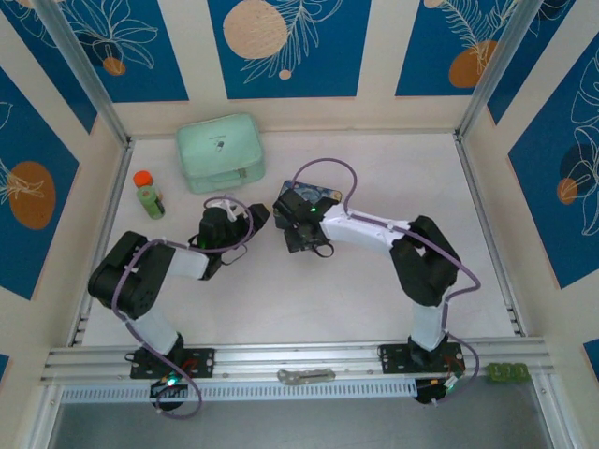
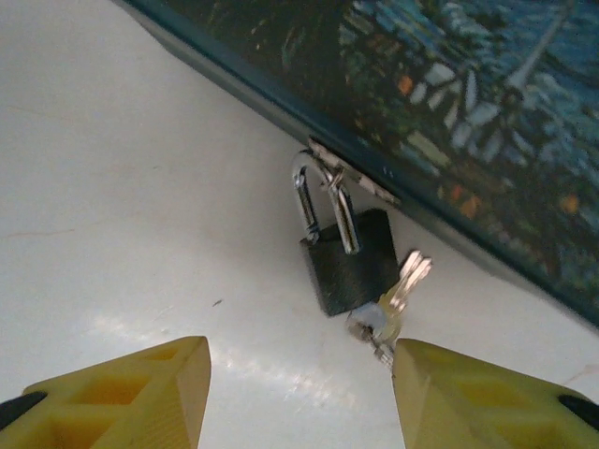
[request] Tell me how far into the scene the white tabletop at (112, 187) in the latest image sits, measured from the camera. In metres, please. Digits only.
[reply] 0.14
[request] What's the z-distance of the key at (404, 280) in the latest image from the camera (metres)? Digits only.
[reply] 0.14
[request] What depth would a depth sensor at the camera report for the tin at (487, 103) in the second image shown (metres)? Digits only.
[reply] 0.06
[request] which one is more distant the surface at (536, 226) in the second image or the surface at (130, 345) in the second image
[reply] surface at (130, 345) in the second image
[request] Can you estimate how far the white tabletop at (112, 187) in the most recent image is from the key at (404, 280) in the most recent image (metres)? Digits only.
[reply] 0.12
